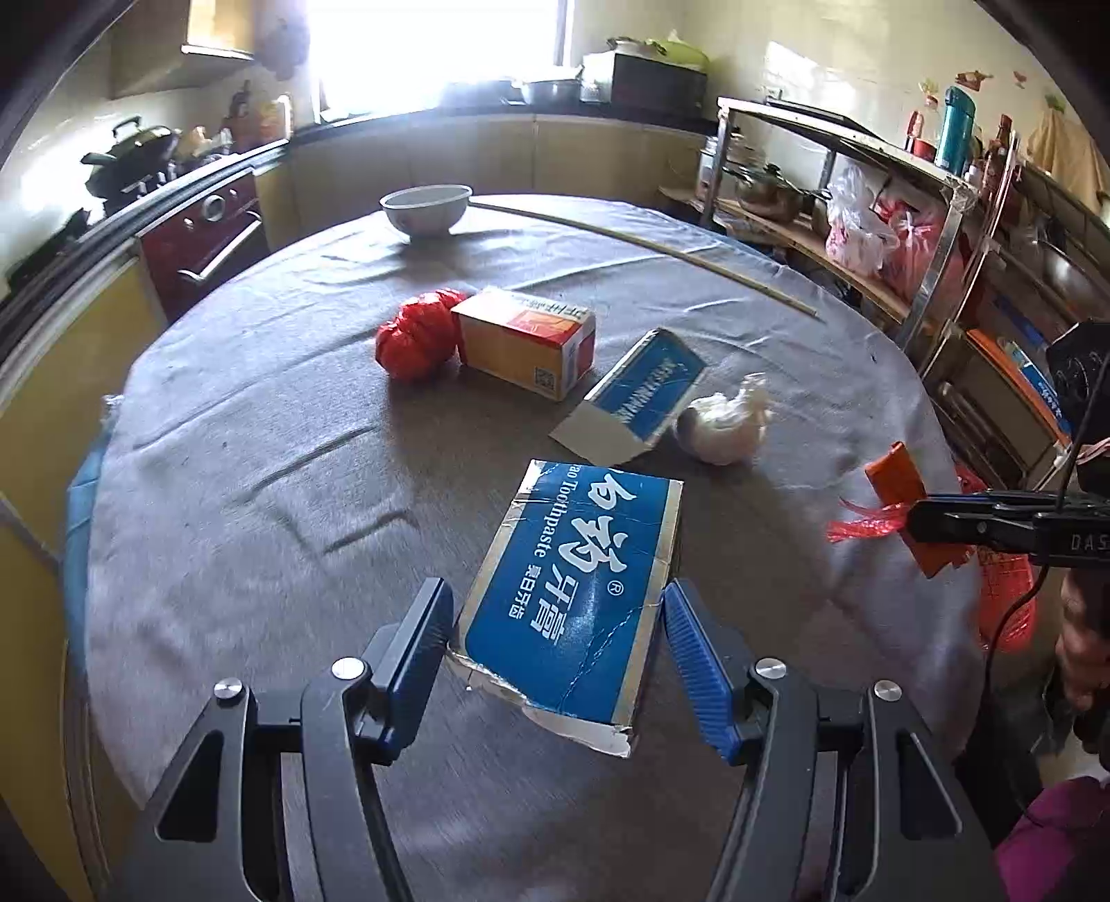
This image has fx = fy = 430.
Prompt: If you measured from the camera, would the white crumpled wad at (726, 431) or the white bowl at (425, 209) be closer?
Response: The white crumpled wad.

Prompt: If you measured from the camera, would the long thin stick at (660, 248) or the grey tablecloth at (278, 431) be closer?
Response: The grey tablecloth.

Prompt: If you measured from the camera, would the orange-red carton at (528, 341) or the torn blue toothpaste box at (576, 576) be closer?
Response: The torn blue toothpaste box.

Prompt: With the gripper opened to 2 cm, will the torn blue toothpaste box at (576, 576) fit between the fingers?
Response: Nope.

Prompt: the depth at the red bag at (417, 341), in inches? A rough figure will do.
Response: 10 in.

